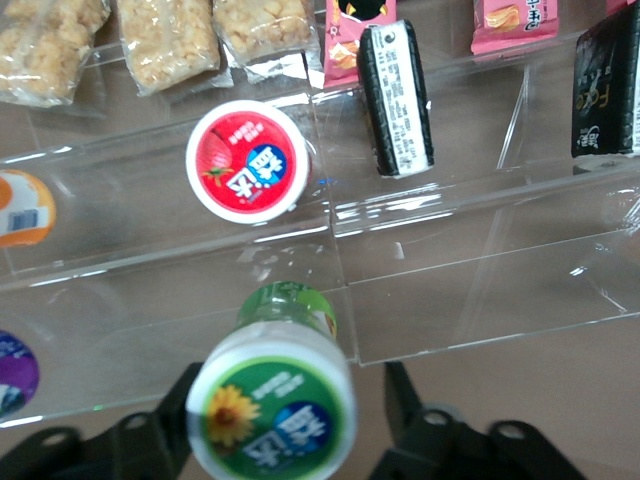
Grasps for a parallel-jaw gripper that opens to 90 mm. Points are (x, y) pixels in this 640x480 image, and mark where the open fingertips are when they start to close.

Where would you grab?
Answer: [[345, 121], [436, 102]]

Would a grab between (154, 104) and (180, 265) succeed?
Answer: No

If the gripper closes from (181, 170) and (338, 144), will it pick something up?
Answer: Yes

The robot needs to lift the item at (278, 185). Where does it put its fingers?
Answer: [[250, 239], [269, 89]]

